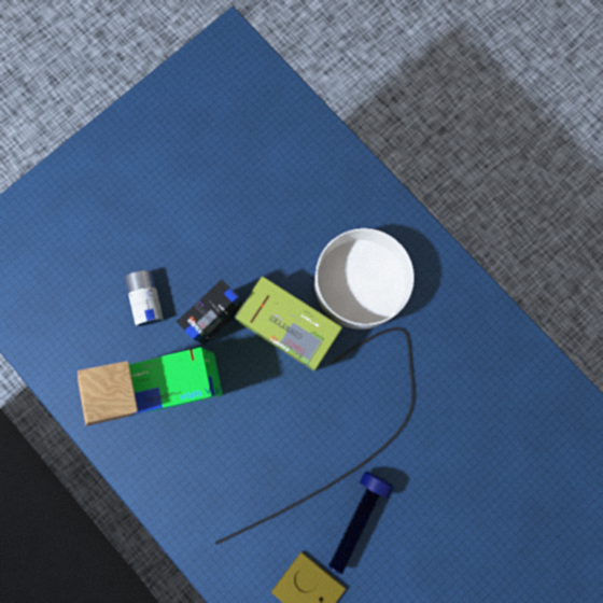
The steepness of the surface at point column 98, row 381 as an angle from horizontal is 20 degrees.
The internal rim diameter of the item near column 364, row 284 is 11cm.
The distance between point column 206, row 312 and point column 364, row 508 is 29cm.
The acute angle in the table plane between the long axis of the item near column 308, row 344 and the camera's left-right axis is 33 degrees.
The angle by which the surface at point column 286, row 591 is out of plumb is 90 degrees.
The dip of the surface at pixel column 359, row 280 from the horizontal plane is 0 degrees.
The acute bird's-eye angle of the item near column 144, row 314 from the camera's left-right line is 75 degrees.
